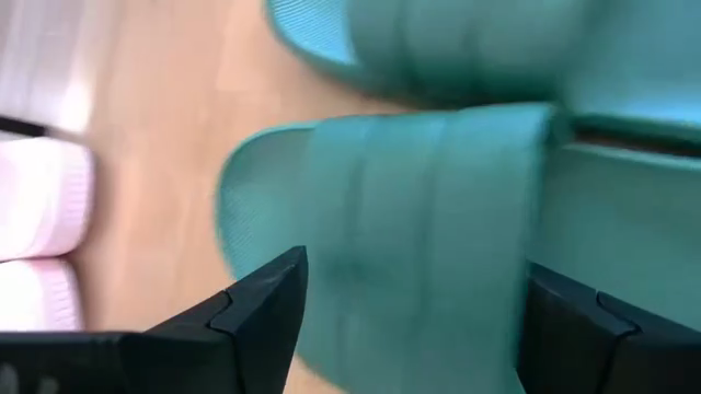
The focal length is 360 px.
Question: In the direction the fingers point, how far is the green slide at (x=458, y=53) ahead of the jaws, in millimetres?
Answer: 19

Question: Tell me how to nudge the arm so it's aiming right at the green slide at (x=458, y=53). (in millimetres) Use signs: + is left and down.
Answer: (-21, -61)

